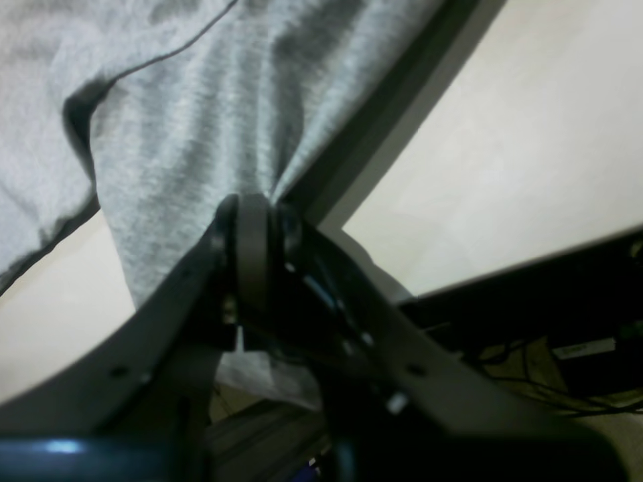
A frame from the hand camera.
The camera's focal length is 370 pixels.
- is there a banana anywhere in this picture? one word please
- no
- I'd like the distance from the camera to the spot at pixel (35,139). Use centimetres. Answer in a sentence.
- The estimated depth of the spot at pixel (35,139) from the camera is 22.8 centimetres.
- Quick check: how far is the spot at pixel (450,237) from the spot at pixel (18,194), in centimetres? Reply in plain English.
- Straight-line distance, the spot at pixel (450,237) to the spot at pixel (18,194): 28.8 centimetres.
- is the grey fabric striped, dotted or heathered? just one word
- heathered
- Q: distance between the spot at pixel (183,133) and the tabletop at pixel (530,133), in centimetres? Answer in a sentence.
- The distance separating the spot at pixel (183,133) and the tabletop at pixel (530,133) is roughly 10.1 centimetres.
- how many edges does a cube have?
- 12 edges
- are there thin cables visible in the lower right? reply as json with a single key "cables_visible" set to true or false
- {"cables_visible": true}
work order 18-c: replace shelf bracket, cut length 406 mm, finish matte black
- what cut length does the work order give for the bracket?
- 406 mm
